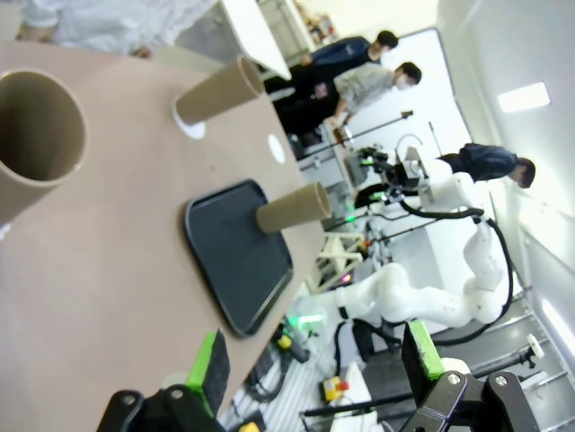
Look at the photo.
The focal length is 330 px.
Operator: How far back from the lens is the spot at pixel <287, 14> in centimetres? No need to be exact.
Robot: 326 centimetres
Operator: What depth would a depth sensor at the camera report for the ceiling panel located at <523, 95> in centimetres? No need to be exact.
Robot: 210 centimetres
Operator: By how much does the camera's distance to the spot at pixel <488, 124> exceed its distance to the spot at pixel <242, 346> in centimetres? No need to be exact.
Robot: 245 centimetres
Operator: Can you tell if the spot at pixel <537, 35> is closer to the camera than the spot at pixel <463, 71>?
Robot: yep
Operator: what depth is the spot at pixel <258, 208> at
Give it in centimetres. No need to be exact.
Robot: 78 centimetres
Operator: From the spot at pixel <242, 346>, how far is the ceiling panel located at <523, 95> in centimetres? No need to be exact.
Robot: 287 centimetres
